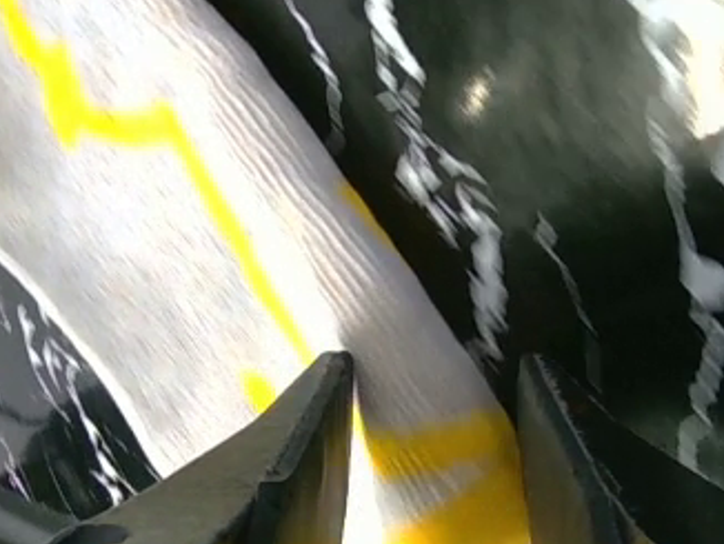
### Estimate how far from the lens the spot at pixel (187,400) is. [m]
0.218

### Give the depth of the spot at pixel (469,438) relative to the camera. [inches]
5.9

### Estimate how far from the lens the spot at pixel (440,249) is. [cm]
15.5

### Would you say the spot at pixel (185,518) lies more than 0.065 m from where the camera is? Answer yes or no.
Yes.

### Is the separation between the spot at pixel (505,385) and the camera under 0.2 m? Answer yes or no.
Yes.

